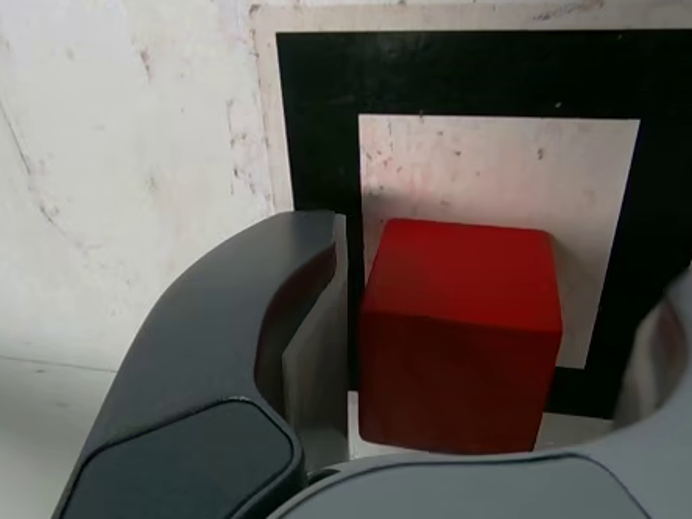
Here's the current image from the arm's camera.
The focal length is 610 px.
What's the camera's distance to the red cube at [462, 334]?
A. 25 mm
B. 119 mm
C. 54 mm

B

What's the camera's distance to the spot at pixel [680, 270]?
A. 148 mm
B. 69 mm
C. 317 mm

A

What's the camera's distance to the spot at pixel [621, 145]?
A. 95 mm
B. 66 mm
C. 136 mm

C

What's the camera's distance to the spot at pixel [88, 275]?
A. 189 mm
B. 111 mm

A

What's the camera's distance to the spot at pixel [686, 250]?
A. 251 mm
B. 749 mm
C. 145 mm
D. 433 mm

C

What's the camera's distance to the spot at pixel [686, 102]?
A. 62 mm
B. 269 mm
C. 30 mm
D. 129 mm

D

